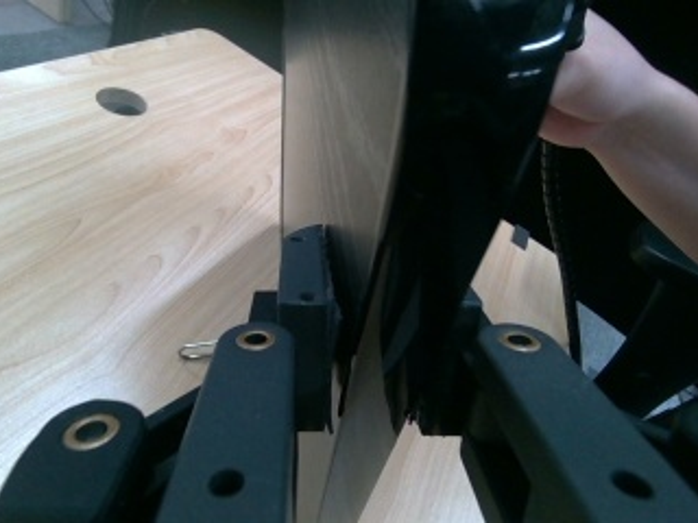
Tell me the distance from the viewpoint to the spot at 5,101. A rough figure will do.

That's 39 cm.

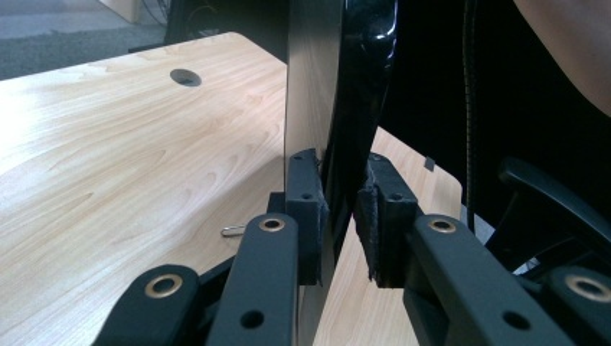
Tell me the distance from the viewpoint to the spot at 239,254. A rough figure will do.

That's 6 cm.

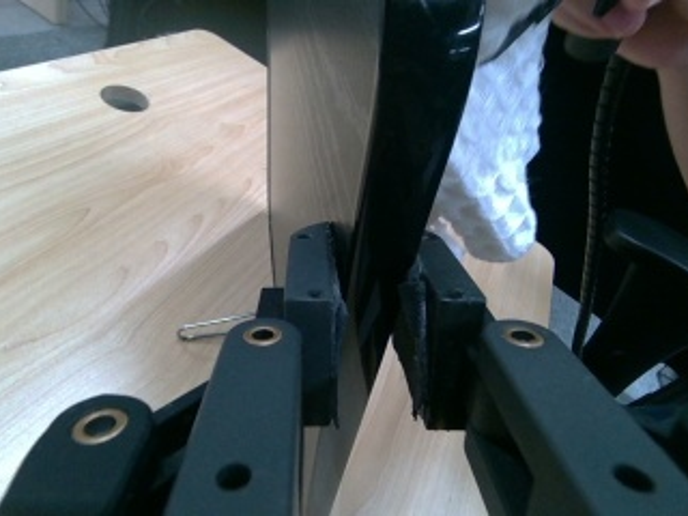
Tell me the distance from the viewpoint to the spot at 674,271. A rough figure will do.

That's 47 cm.

